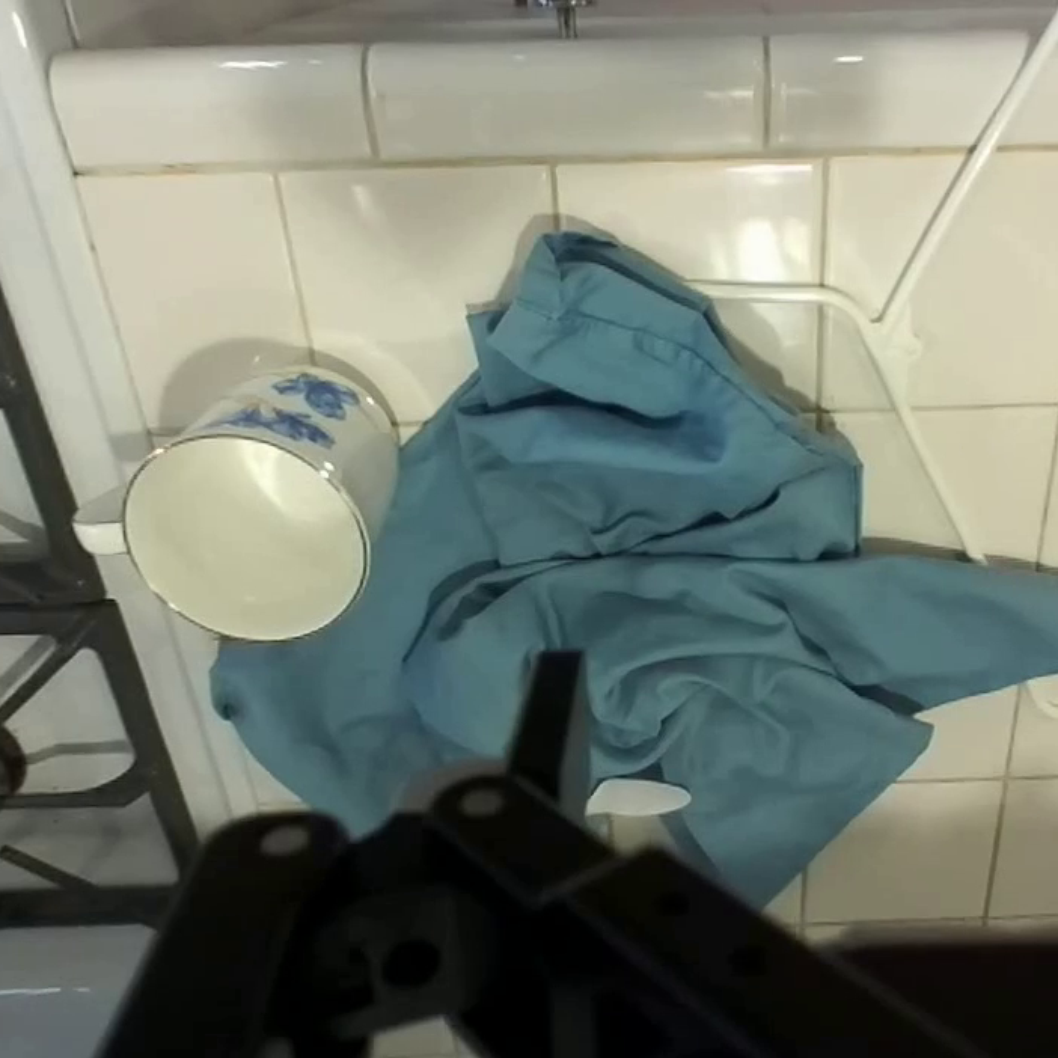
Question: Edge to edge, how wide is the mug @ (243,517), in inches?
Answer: 4.5 inches

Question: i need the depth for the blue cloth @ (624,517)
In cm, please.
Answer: 50.8 centimetres

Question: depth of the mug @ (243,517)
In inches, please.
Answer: 16.3 inches

